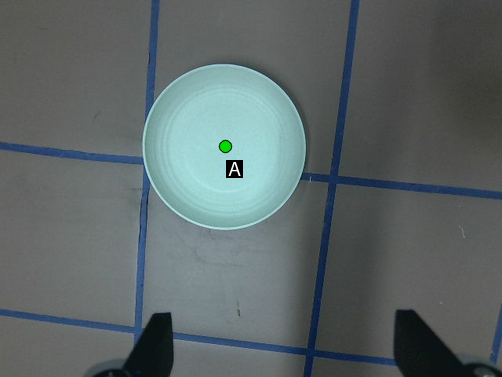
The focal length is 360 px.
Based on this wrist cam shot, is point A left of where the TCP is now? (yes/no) yes
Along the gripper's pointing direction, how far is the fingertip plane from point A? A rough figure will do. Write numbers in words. thirty-one centimetres
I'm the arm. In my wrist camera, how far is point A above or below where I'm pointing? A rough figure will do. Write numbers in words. up eight centimetres
